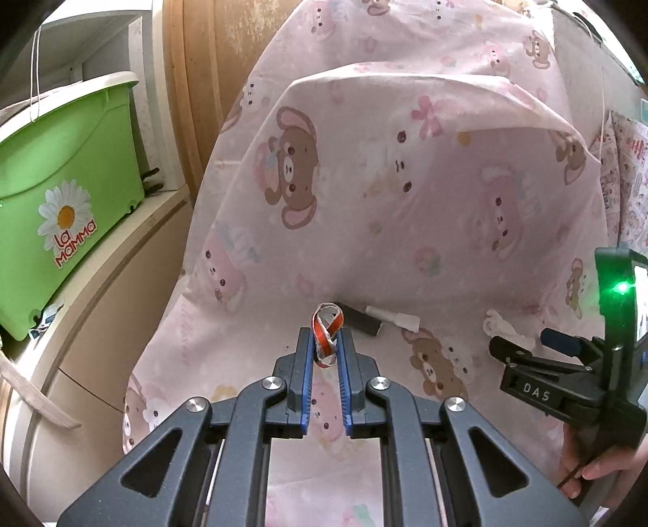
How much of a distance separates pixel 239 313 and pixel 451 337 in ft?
0.664

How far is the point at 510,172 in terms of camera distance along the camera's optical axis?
5.47 inches

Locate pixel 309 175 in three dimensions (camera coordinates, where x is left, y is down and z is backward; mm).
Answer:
(10, -74, -183)

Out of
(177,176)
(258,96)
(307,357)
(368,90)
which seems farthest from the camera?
(177,176)

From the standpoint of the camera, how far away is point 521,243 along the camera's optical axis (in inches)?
6.77

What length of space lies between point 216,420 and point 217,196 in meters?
0.247

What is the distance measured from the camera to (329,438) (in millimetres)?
150

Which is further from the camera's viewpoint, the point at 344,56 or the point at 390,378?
the point at 344,56

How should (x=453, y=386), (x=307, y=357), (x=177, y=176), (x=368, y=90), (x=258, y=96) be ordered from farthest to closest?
(x=177, y=176), (x=258, y=96), (x=453, y=386), (x=368, y=90), (x=307, y=357)

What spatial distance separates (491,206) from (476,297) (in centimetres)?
9.6

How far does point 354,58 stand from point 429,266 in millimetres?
303

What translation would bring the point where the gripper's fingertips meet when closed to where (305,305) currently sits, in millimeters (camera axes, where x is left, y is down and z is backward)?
(15, -2, -100)

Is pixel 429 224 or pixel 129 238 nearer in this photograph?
pixel 429 224

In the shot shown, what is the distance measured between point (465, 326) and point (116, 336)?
0.496 metres

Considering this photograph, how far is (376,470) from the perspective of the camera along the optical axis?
0.422ft

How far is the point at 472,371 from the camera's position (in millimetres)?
179

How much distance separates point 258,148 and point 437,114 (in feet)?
0.432

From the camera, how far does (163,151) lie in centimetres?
38.0

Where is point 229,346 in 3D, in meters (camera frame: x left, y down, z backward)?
(0.083, 0.068, -0.204)

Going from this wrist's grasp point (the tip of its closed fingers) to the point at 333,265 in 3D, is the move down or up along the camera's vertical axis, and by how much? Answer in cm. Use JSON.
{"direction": "up", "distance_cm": 3.9}

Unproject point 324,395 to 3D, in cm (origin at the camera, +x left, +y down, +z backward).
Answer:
(-0.2, 9.7, -17.6)

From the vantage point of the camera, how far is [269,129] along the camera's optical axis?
0.553 feet

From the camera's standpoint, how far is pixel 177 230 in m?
0.455

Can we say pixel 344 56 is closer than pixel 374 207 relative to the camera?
No

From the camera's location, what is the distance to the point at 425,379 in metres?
0.180

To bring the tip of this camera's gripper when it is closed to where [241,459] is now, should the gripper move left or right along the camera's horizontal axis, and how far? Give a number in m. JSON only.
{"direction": "left", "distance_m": 0.020}

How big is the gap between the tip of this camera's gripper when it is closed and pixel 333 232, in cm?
8.8
